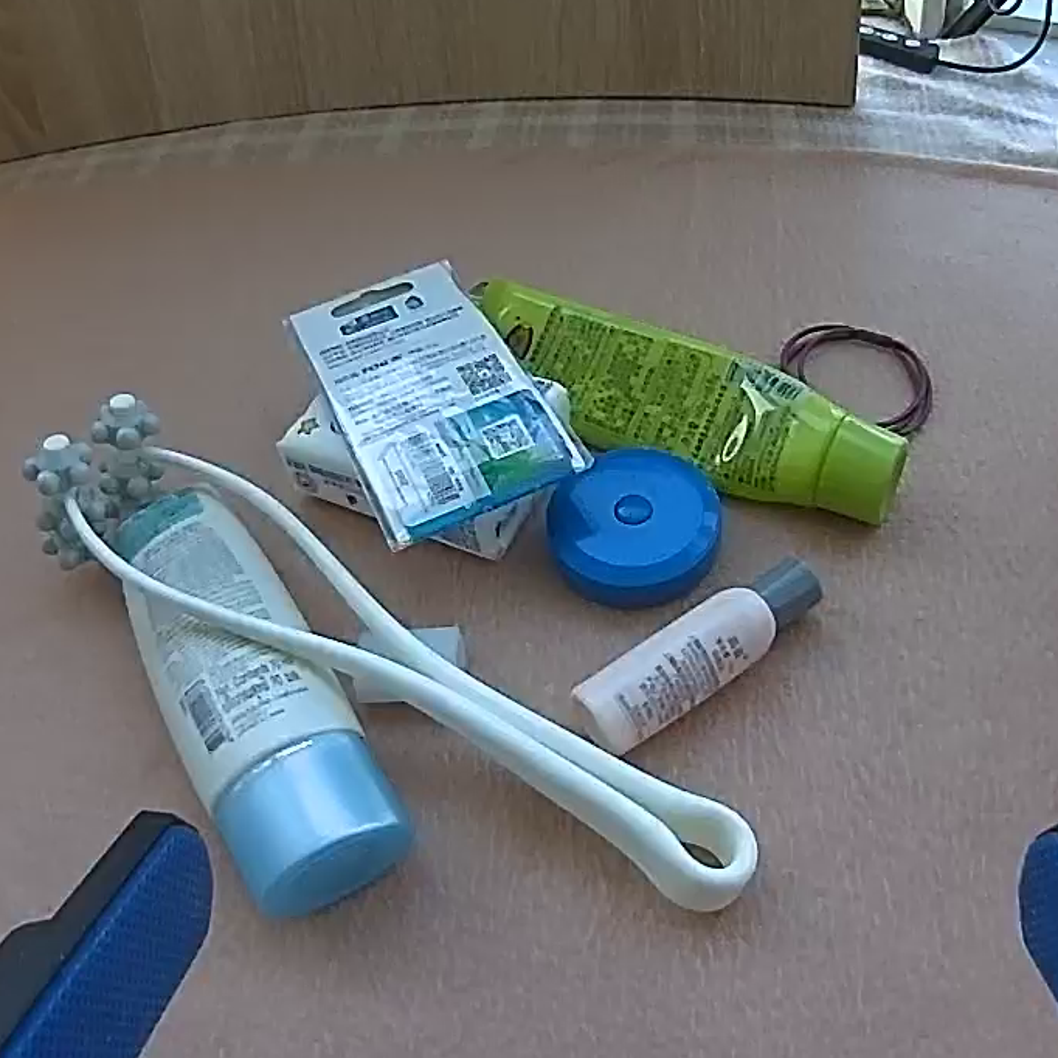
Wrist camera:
Input: On the screen, to get to the green tube at (701,402), which vertical direction does the white tube at (236,650) need to take?
Output: up
Input: To reach the blue round case at (635,529), does the packet at (438,418) need to go left or right, judging by the image?
Output: right
Input: Which direction, right or left, gets the packet at (438,418) over to the small bottle at (686,658)?
Output: right
Input: Is the gripper opening of 1.2 inches too narrow to fit around the packet at (438,418)? True or false?
Output: true
Input: Given that the packet at (438,418) won't move, must the white tube at (236,650) go left or right to reach it?
Output: right
